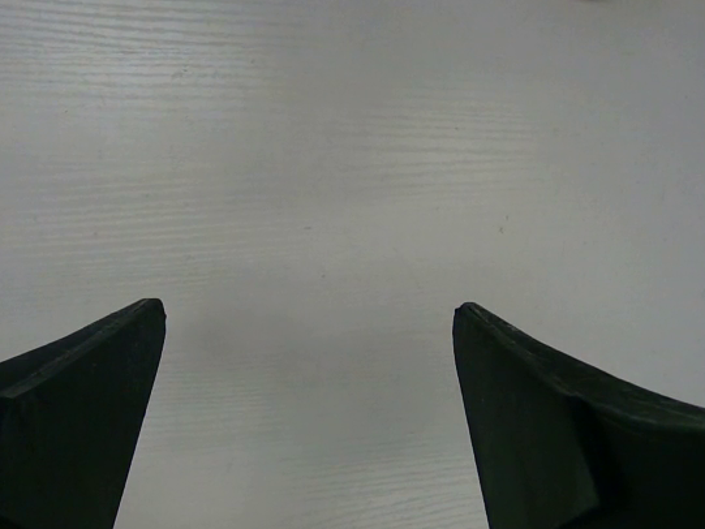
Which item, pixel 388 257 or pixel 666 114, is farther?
pixel 666 114

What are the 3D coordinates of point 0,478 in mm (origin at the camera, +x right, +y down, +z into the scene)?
(-53, 32, 74)

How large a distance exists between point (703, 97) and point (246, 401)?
30.6 centimetres

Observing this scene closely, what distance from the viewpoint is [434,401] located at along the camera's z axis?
0.950ft

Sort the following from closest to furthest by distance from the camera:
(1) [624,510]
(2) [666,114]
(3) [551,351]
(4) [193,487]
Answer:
(1) [624,510] → (3) [551,351] → (4) [193,487] → (2) [666,114]

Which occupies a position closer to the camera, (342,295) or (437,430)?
(342,295)

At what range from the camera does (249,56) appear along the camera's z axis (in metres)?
0.236

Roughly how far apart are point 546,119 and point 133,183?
0.215m

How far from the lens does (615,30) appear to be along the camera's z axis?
0.277m

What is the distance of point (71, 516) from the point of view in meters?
0.095

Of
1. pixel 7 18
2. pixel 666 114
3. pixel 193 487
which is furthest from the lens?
pixel 666 114

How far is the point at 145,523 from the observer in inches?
10.33

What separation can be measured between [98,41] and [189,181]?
0.242 feet

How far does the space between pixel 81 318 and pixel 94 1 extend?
14.6 centimetres

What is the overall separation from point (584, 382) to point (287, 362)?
0.634ft

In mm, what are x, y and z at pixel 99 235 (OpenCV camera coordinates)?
(-120, -14, 233)

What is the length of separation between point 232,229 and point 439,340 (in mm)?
127

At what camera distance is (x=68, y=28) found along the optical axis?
0.216m

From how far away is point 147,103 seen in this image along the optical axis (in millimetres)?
229

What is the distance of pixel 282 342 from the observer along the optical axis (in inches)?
10.36

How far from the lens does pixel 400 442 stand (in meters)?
0.289

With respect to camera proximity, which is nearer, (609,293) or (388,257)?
(388,257)

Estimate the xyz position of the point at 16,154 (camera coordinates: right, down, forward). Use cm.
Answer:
(-15.2, -5.0, 21.9)
